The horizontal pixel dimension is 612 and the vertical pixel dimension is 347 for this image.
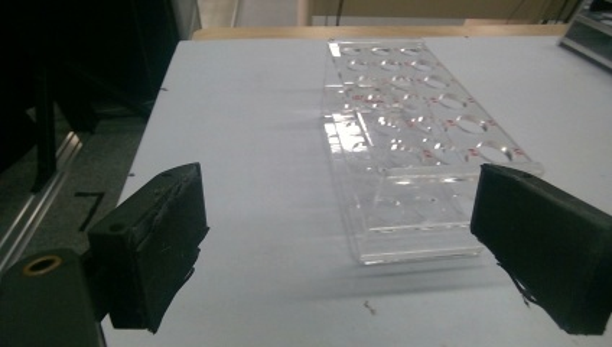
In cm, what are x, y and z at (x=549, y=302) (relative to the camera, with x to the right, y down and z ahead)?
(5.8, 3.1, 7.4)

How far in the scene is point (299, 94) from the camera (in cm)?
32.1

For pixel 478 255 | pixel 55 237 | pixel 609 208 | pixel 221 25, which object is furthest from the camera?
pixel 221 25

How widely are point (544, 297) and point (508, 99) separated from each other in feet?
1.06

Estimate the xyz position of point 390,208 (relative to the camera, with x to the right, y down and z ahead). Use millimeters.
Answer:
(47, 19, 173)

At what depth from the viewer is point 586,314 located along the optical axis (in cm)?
6.7

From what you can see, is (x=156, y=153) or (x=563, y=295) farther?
(x=156, y=153)

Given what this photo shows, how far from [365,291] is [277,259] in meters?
0.05

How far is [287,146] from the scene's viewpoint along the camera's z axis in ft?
0.86

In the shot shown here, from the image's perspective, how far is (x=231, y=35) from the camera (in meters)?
0.48

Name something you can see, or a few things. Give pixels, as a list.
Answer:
- clear plastic rack (412, 123)

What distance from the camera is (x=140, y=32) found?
3.880 ft

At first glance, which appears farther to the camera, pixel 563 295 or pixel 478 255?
pixel 478 255

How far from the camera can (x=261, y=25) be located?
2287 millimetres

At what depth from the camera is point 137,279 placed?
6.3cm

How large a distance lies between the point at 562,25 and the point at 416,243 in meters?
0.62

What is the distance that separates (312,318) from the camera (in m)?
0.16

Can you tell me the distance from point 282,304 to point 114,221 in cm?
12.4
